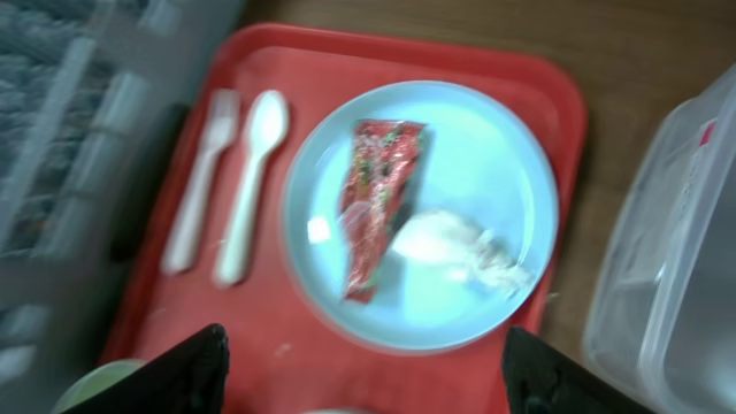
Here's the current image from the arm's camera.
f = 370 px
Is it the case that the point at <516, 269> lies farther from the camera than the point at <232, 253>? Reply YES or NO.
NO

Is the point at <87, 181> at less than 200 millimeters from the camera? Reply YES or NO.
NO

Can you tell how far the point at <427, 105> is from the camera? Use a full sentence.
The distance from the camera to the point at <427, 105> comes out to 272 millimeters.

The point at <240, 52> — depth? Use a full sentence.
In camera coordinates, the point at <240, 52> has a depth of 328 millimeters.

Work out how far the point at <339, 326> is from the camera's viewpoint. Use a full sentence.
The camera sees the point at <339, 326> at a depth of 252 millimeters.

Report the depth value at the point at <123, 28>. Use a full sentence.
The point at <123, 28> has a depth from the camera of 260 millimeters.

